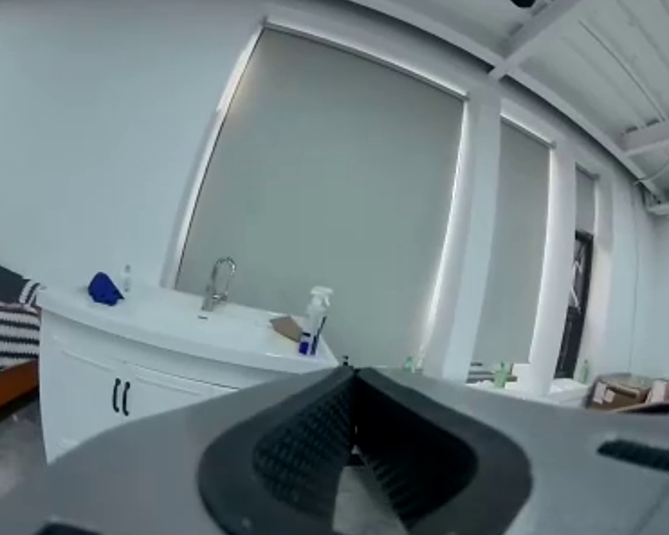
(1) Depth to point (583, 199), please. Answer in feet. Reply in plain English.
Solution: The camera is 7.2 feet from point (583, 199).
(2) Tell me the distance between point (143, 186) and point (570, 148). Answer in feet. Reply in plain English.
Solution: Approximately 10.8 feet.
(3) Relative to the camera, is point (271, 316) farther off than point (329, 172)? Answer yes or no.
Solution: No
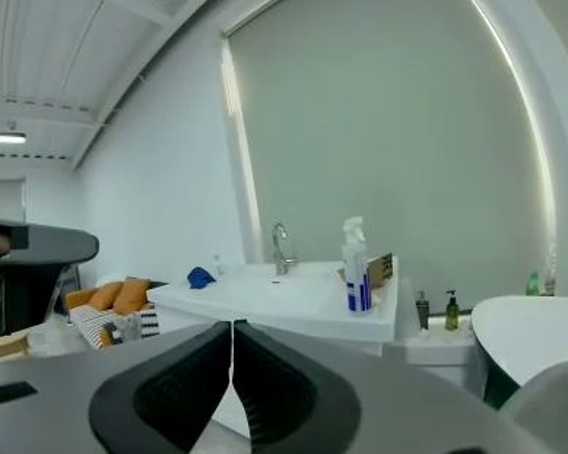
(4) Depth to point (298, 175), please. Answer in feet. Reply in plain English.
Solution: The camera is 4.1 feet from point (298, 175).
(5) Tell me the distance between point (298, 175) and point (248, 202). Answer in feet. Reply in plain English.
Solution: Approximately 1.2 feet.
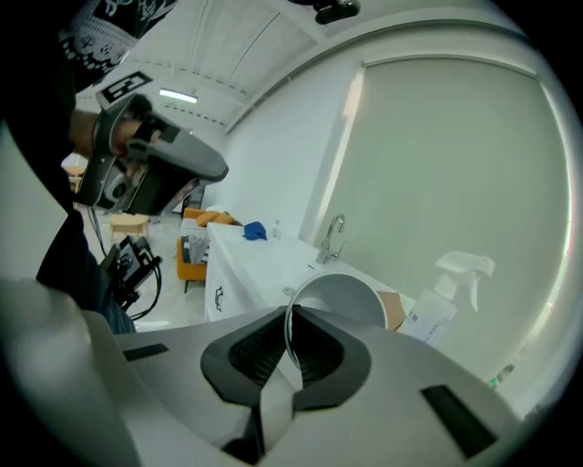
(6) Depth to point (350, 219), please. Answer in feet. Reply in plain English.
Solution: The camera is 2.7 feet from point (350, 219).
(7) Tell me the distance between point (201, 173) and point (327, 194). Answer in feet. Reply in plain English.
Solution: Approximately 3.0 feet.
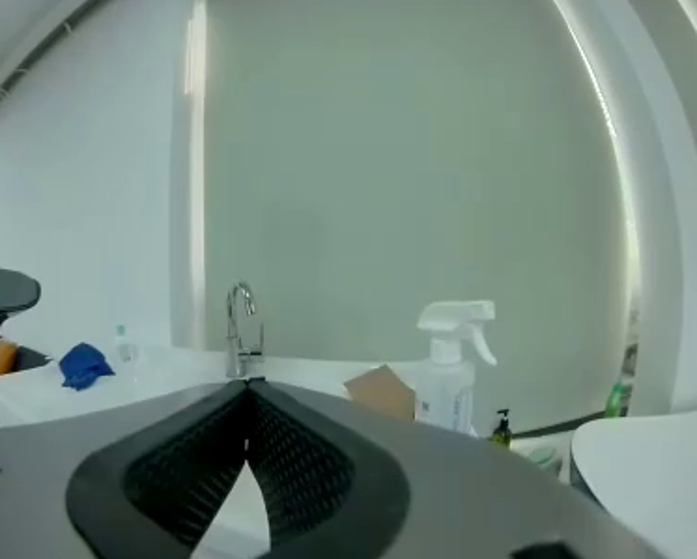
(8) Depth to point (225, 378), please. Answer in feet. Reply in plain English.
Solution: The camera is 2.2 feet from point (225, 378).
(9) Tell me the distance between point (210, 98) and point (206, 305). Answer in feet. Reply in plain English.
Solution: Approximately 2.9 feet.
